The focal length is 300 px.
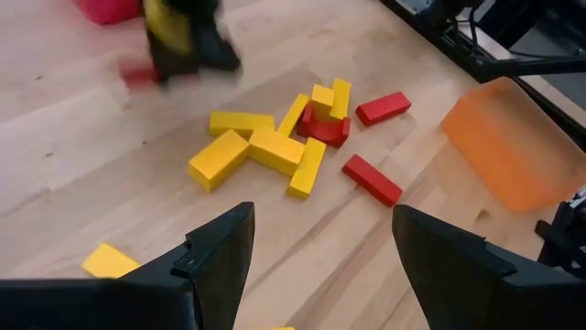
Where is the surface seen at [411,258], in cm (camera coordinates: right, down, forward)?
(3.6, 2.8, 9.1)

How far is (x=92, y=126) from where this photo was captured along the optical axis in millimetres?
314

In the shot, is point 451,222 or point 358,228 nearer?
point 358,228

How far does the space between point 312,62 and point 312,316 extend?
13.77 inches

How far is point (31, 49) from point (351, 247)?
42.7 cm

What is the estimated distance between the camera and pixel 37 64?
1.083 feet

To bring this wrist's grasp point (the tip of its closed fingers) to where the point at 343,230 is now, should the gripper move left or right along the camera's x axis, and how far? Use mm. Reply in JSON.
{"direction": "right", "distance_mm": 44}

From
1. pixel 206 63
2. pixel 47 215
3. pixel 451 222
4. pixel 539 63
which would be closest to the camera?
pixel 206 63

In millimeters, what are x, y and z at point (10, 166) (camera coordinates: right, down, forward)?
(-266, -1, 274)

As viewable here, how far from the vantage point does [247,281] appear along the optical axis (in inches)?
11.07

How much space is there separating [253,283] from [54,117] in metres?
0.268

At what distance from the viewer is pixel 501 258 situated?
2.54 inches

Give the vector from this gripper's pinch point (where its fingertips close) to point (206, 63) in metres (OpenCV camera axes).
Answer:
(-0.075, -0.095, 0.107)

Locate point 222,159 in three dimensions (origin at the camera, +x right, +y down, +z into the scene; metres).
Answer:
(-0.075, -0.008, 0.305)

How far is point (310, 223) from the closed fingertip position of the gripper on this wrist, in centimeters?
22.2

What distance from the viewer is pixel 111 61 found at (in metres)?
0.359

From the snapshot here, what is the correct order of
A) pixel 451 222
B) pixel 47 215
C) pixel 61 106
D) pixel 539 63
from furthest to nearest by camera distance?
pixel 539 63 > pixel 451 222 > pixel 61 106 > pixel 47 215

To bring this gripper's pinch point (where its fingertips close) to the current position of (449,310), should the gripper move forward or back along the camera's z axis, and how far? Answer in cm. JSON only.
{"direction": "back", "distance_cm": 3.6}

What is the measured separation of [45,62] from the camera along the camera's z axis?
13.15 inches

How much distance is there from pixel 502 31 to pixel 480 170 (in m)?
0.931

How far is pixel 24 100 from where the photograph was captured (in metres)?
0.307

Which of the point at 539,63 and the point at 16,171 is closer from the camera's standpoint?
the point at 16,171

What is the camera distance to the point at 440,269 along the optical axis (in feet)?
0.250

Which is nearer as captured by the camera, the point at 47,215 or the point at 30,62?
the point at 47,215

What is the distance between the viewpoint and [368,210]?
1.166 feet

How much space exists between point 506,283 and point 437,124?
458 millimetres

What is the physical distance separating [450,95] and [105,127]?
0.518 m
